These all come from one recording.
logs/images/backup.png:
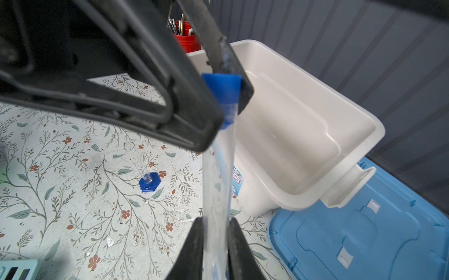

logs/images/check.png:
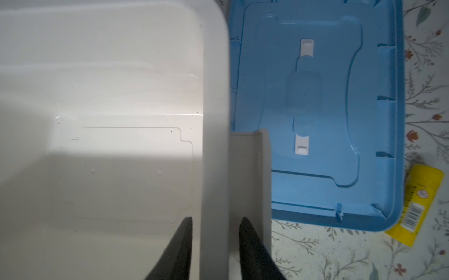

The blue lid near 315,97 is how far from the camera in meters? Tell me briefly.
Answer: About 0.232 meters from the camera.
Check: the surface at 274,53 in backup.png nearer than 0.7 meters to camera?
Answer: Yes.
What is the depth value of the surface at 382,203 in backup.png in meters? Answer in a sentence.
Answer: I'd estimate 0.344 meters.
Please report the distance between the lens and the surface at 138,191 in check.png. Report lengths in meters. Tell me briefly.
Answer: Somewhere near 0.249 meters.
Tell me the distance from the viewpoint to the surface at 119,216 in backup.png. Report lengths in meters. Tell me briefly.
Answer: Maybe 0.298 meters.
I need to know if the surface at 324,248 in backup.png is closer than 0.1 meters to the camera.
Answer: No.
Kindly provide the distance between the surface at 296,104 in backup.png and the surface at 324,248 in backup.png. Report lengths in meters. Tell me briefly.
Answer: About 0.268 meters, straight-line.
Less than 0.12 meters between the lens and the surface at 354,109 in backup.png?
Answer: No.
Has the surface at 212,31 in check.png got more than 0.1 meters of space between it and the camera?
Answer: No.
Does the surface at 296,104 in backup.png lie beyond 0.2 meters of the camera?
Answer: Yes.
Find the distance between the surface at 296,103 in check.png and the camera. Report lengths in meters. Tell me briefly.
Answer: About 0.234 meters.
